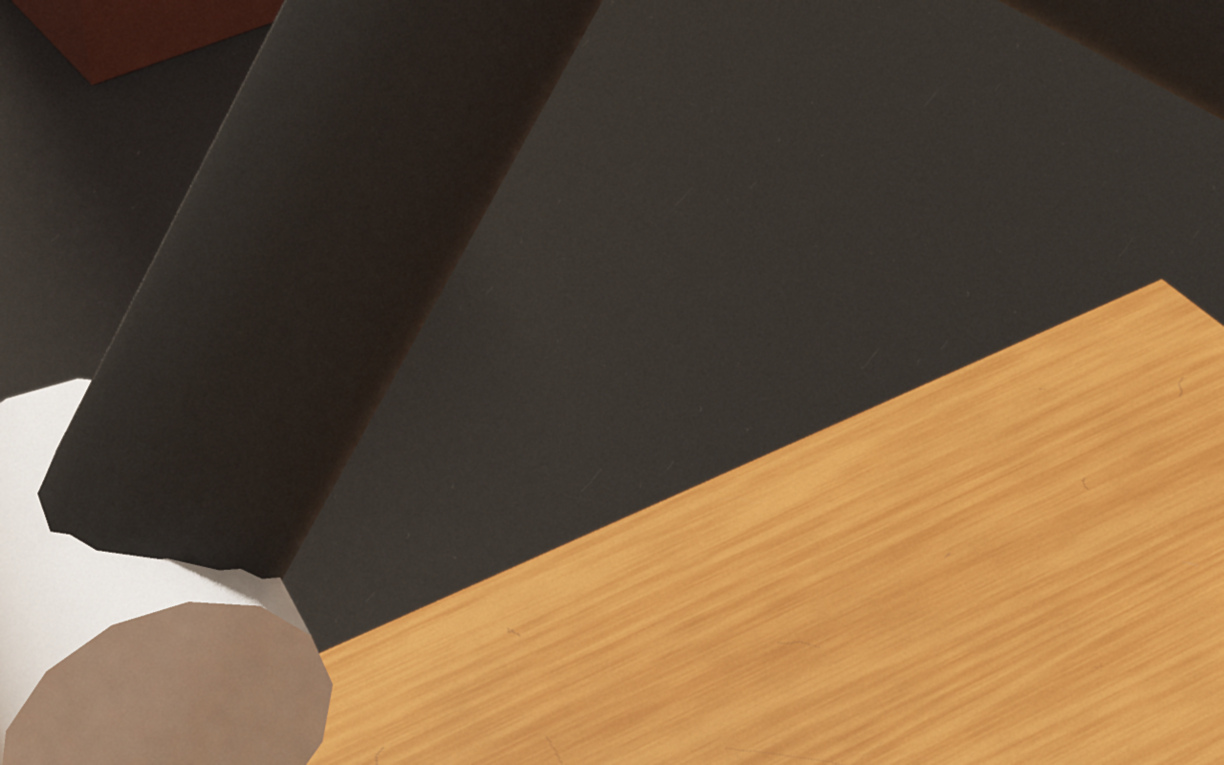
The distance from the camera to the spot at pixel (267, 737) comes out to 0.595 meters.
Measured from the camera, the spot at pixel (866, 285) is 2.318 meters away.
The depth of the spot at pixel (102, 646) is 0.565 meters.
The spot at pixel (980, 156) and the spot at pixel (75, 730) sit about 1.919 meters from each other.
Seen from the camera, the spot at pixel (75, 730) lies at a depth of 0.574 meters.
